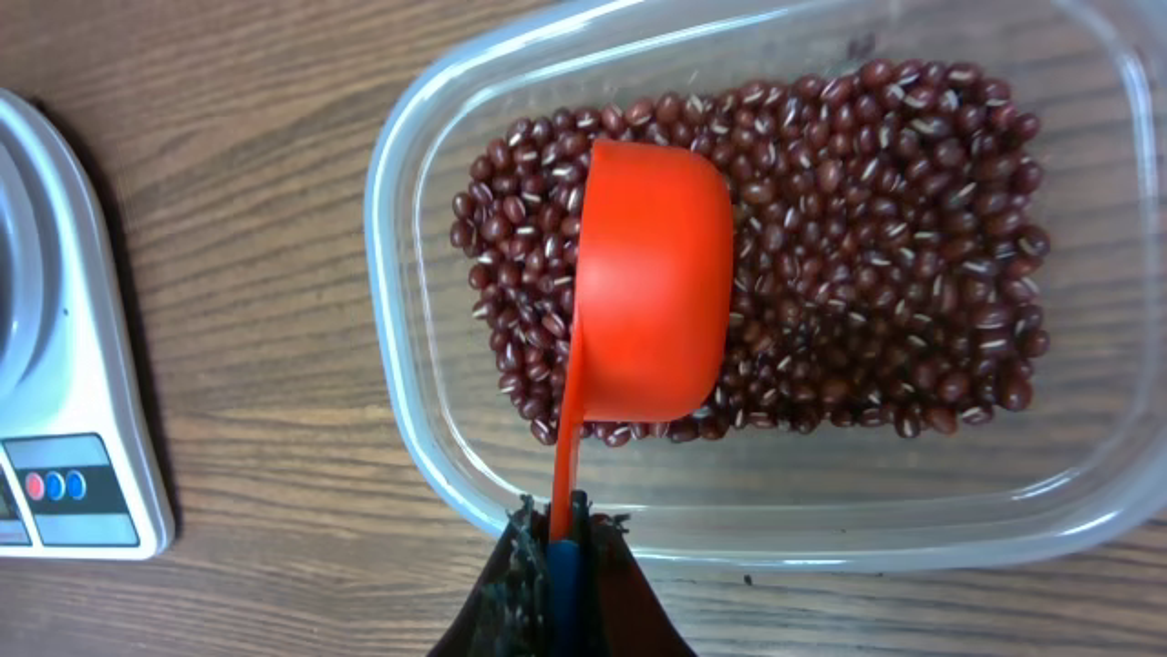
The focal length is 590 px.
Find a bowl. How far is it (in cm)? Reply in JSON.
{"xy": [1018, 491], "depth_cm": 16.6}
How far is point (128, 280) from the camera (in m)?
0.263
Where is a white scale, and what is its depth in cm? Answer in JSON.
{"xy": [82, 493], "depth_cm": 26.2}
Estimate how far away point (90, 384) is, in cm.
24.7
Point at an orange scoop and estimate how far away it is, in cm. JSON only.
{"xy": [653, 267], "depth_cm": 11.4}
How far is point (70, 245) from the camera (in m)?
0.241
